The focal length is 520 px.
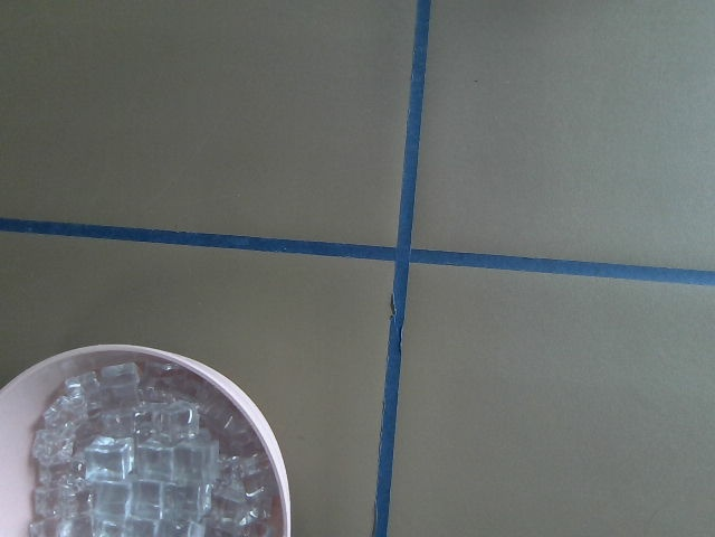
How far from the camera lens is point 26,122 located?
40.7 cm

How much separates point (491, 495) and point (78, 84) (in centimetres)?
44.2

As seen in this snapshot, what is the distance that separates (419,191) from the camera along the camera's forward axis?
384 millimetres

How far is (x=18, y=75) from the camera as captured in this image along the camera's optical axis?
41.0 centimetres

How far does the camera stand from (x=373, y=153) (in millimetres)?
387

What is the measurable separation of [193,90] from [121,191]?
3.80 inches

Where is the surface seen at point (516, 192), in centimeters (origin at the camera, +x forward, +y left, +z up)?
(37.9, -11.6, 5.4)

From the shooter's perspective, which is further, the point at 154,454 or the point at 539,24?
the point at 539,24

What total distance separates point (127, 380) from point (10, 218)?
0.584 feet

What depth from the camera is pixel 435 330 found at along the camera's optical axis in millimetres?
379

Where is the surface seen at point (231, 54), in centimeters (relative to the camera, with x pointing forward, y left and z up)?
(39.8, 9.8, 16.4)

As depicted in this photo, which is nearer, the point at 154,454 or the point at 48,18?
the point at 154,454

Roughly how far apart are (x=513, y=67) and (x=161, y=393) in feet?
1.110

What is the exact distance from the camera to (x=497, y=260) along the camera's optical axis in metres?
0.378

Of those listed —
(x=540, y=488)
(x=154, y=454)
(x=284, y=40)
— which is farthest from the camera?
(x=284, y=40)

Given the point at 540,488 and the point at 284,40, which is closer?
the point at 540,488

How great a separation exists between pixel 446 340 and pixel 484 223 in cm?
9.1

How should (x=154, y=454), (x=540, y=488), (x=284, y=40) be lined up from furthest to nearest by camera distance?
1. (x=284, y=40)
2. (x=540, y=488)
3. (x=154, y=454)

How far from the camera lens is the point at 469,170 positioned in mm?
382

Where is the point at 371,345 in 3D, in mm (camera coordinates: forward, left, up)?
(382, -9, -58)

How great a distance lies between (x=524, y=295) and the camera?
1.232ft

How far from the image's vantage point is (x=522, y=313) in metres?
0.375

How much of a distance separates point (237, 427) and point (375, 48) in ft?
0.948
